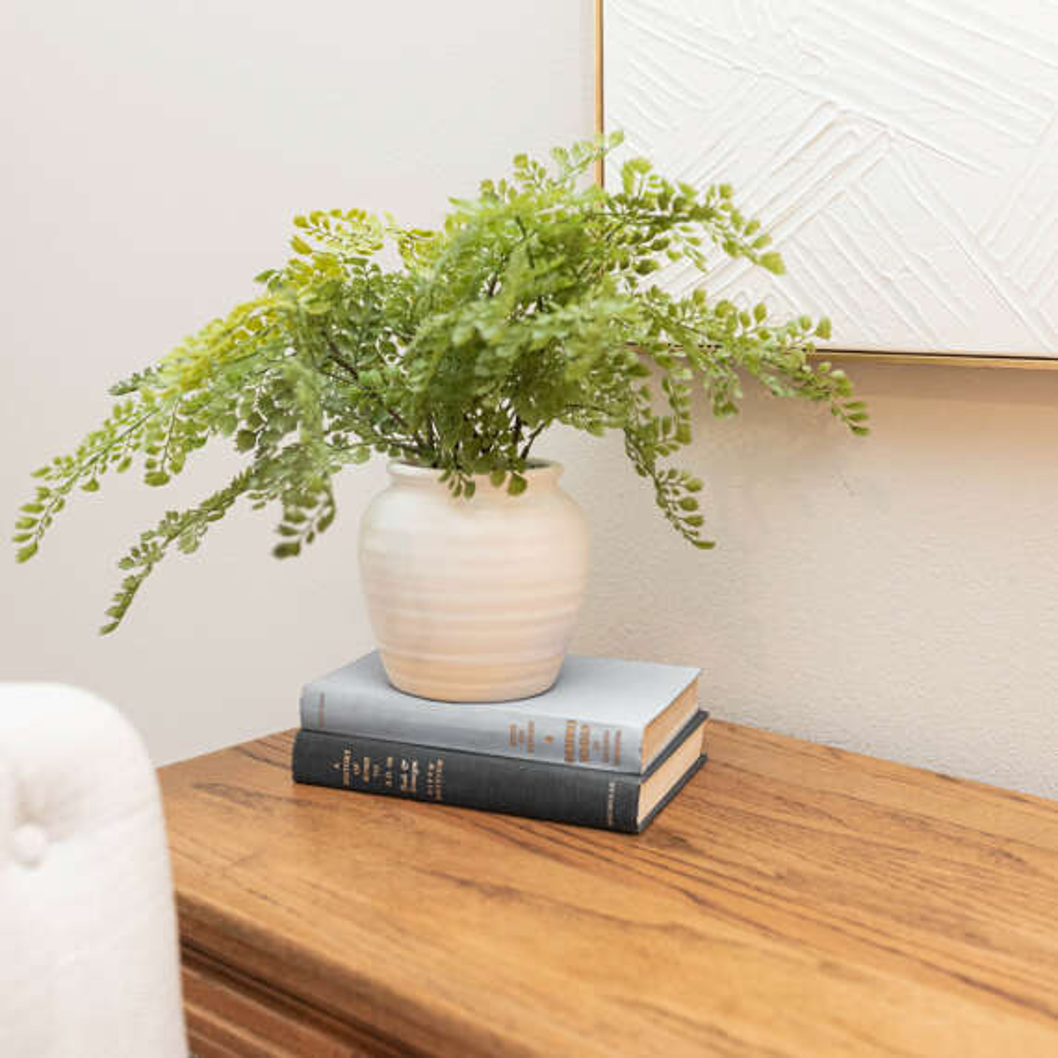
- object width the white ceramic vase @ (474,583): 12.9 cm
- the gray book @ (524,726) depth value: 100.1 cm
- larger in reality the stack of book @ (513,743) or the vase rim: the stack of book
